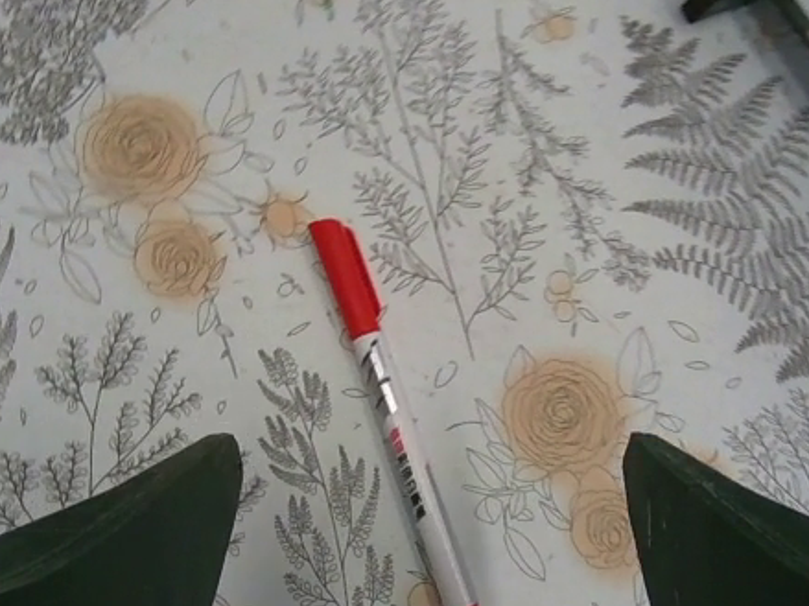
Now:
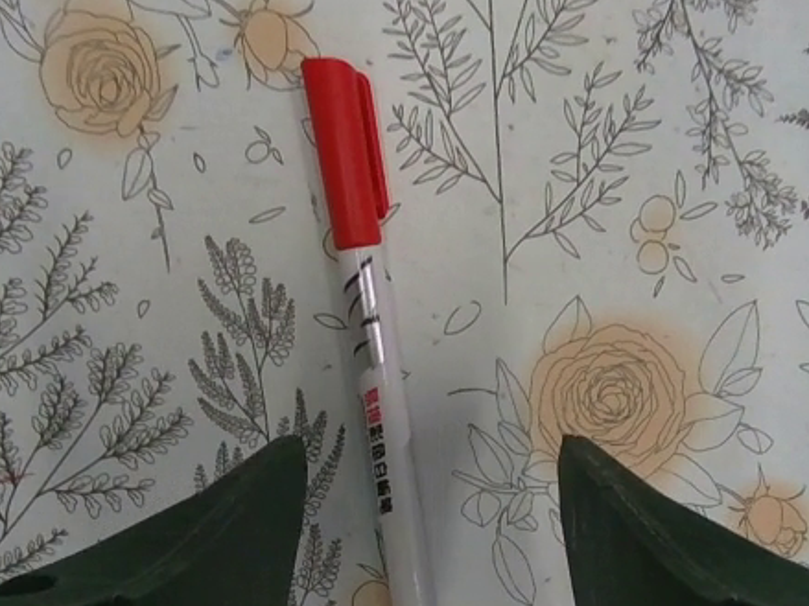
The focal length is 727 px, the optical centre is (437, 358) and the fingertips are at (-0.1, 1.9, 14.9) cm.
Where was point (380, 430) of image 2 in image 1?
[406, 457]
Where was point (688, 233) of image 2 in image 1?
[583, 290]
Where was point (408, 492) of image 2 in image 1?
[434, 502]
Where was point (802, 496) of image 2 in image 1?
[717, 457]
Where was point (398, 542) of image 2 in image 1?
[435, 541]
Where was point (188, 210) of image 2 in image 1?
[245, 335]
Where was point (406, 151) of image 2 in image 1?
[384, 272]
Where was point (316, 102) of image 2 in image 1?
[321, 248]
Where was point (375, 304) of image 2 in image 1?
[384, 371]
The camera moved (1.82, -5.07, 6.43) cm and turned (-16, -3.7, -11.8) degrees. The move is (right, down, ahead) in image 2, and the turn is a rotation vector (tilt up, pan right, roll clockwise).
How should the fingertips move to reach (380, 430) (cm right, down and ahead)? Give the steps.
In image 1: (406, 457)
Lens distortion: small
Corrected for the turn = (406, 457) rotated by (16, 3.7, 11.8) degrees = (454, 250)
Parallax in y = 250 - 430 = -180 px
Pixels from centre = 250 - 358 = -108 px
Depth = (focal length × move down - pixels from centre × move ahead) / parallax = (727 × (-5.07) - (-108) × 6.43) / (-180) = (-3685.89 - (-694.44)) / (-180) = -2991.45 / (-180) = 16.6 cm
Right of the camera = (x - centre x) × depth / focal length = (380 - 437) × 16.6 / 727 = -1.3 cm
Down from the camera = (y - centre y) × depth / focal length = (430 - 358) × 16.6 / 727 = 1.6 cm
Offset = (right, down, depth) - fingertips = (-1.3, 1.6, 16.6) - (-0.1, 1.9, 14.9) = (-1.2, -0.3, 1.7) cm
Between the fingers? maybe
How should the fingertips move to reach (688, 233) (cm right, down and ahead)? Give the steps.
In image 1: (583, 290)
Lens distortion: small
Corrected for the turn = (583, 290) rotated by (16, 3.7, 11.8) degrees = (677, 113)
Parallax in y = 113 - 233 = -120 px
Pixels from centre = 113 - 358 = -245 px
Depth = (focal length × move down - pixels from centre × move ahead) / parallax = (727 × (-5.07) - (-245) × 6.43) / (-120) = (-3685.89 - (-1575.35)) / (-120) = -2110.54 / (-120) = 17.6 cm
Right of the camera = (x - centre x) × depth / focal length = (688 - 437) × 17.6 / 727 = 6.1 cm
Down from the camera = (y - centre y) × depth / focal length = (233 - 358) × 17.6 / 727 = -3.0 cm
Offset = (right, down, depth) - fingertips = (6.1, -3.0, 17.6) - (-0.1, 1.9, 14.9) = (6.2, -4.9, 2.7) cm
Between the fingers? no
